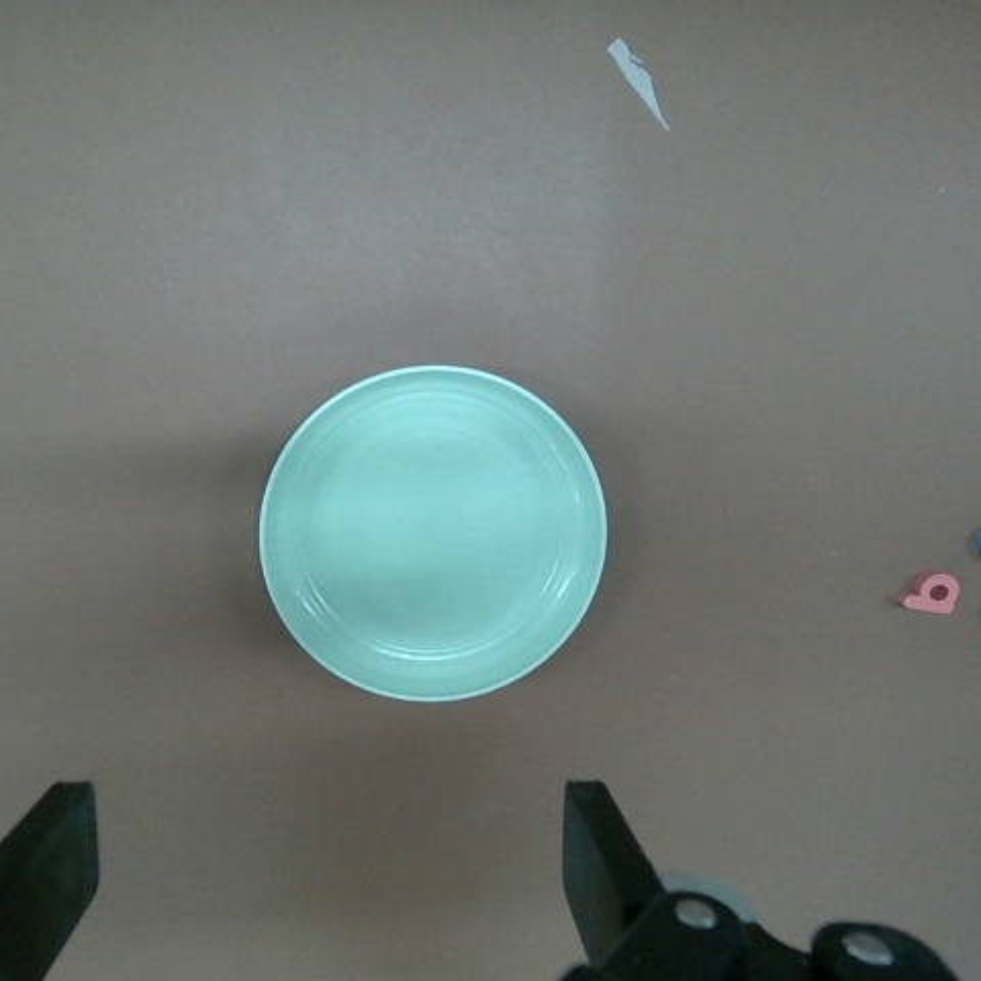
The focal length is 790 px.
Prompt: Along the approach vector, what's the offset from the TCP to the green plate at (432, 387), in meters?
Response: About 0.290 m along the axis.

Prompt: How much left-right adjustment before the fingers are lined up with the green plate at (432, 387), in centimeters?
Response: Should be 3.8 cm right.

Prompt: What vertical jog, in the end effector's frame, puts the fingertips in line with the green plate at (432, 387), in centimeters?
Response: You'd move 10.0 cm up.

